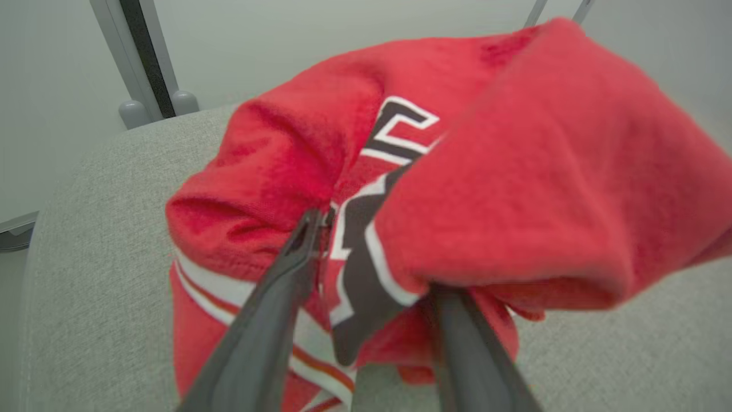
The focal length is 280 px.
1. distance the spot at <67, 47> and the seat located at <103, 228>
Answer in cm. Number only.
37.5
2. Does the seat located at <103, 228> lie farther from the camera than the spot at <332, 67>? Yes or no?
Yes
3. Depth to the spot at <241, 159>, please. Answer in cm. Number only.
9.9
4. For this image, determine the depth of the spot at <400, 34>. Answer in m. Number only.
0.642
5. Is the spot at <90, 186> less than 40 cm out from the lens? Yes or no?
Yes
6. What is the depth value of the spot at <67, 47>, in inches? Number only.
13.9
